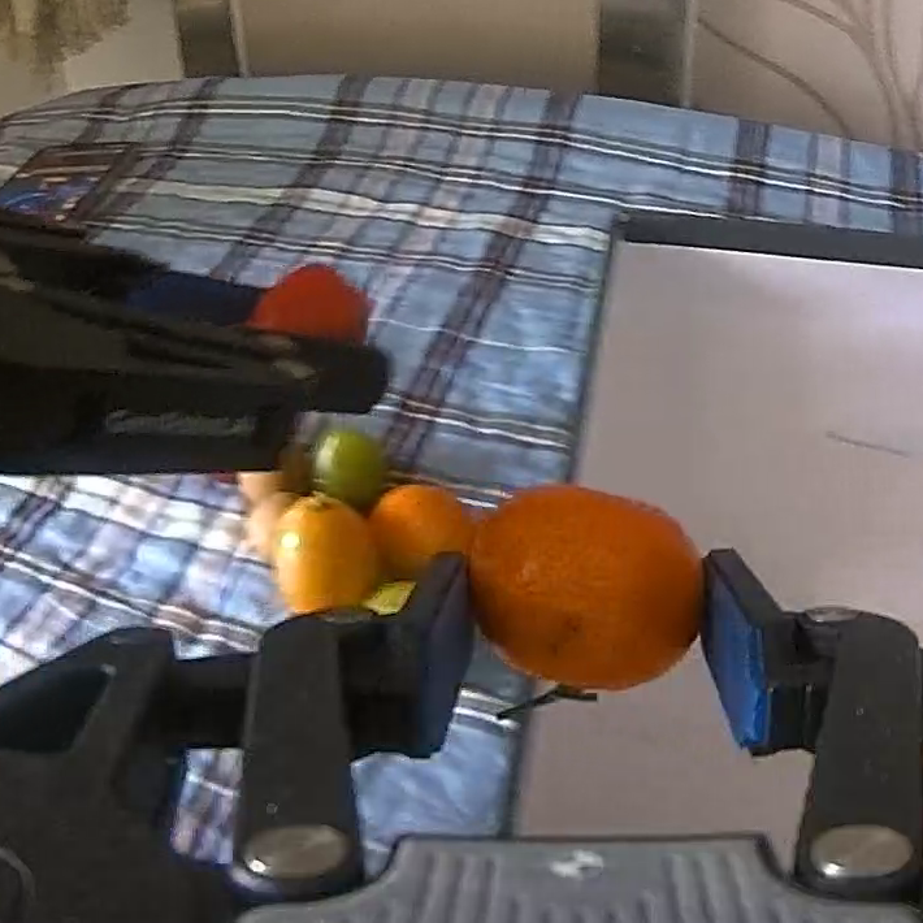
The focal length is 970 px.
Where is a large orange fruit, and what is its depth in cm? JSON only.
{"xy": [583, 580], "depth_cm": 12.6}
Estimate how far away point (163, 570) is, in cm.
29.1
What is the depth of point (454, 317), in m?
0.404
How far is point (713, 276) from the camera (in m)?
0.401
